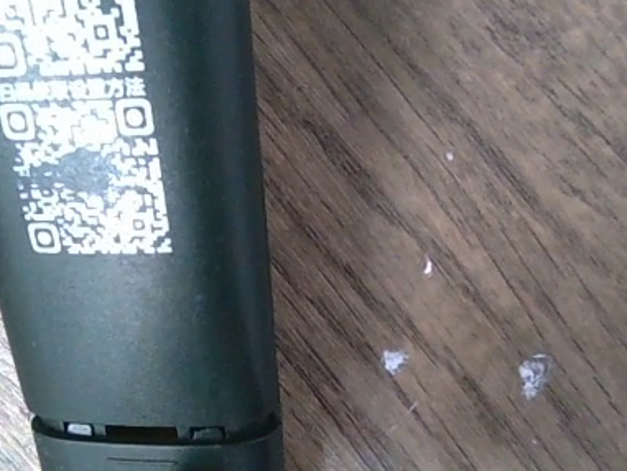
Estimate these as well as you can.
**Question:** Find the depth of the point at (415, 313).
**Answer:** 4.4 inches

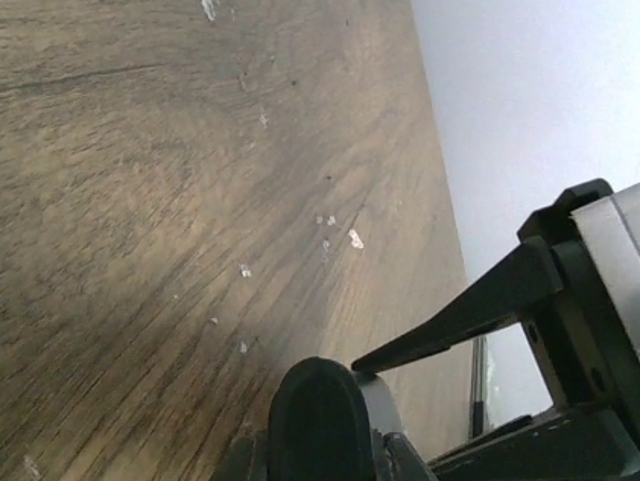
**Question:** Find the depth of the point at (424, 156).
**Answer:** 22.1 inches

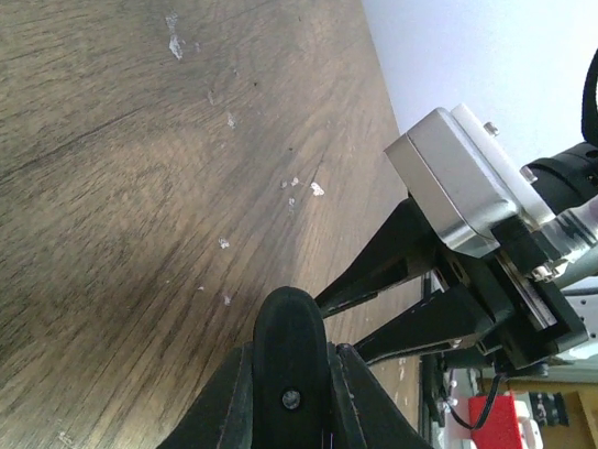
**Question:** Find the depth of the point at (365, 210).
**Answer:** 16.1 inches

